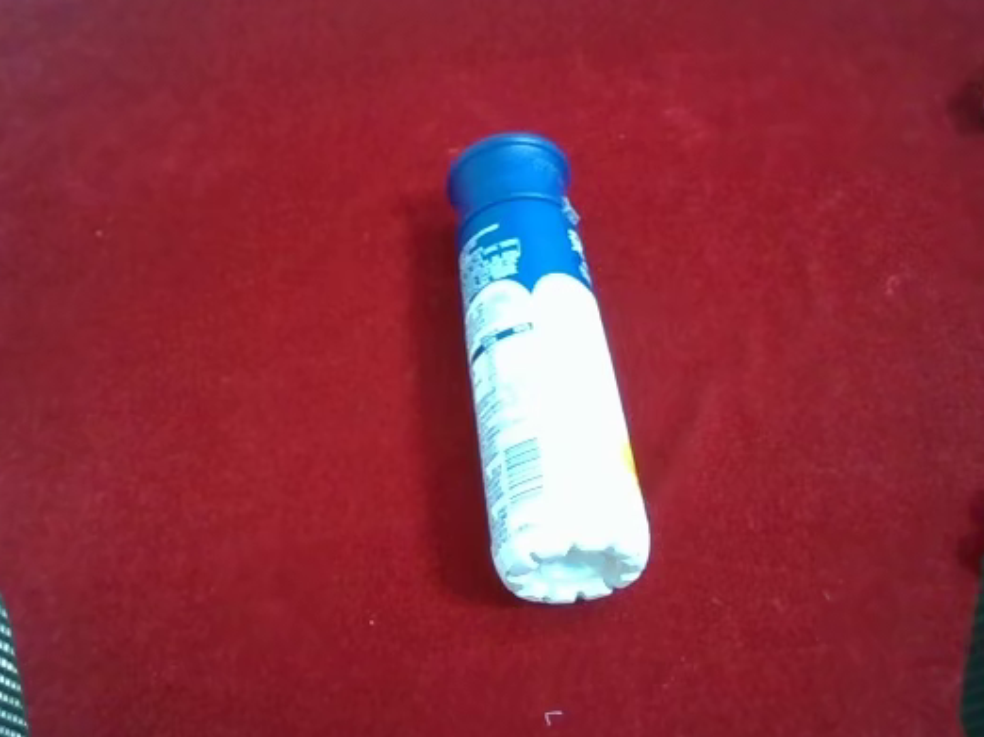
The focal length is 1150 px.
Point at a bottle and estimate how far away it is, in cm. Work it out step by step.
Location: (540, 385)
Edges: (470, 377), (611, 359)
Size in pixels = √((611 − 470)² + (377 − 359)²) = 142 px
True size ≈ 4.8 cm
Depth = focal length × true size / size in pixels = 1150 × 4.8 / 142 = 38.9 cm
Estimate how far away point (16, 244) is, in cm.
47.3
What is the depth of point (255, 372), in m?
0.44
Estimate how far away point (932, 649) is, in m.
0.37
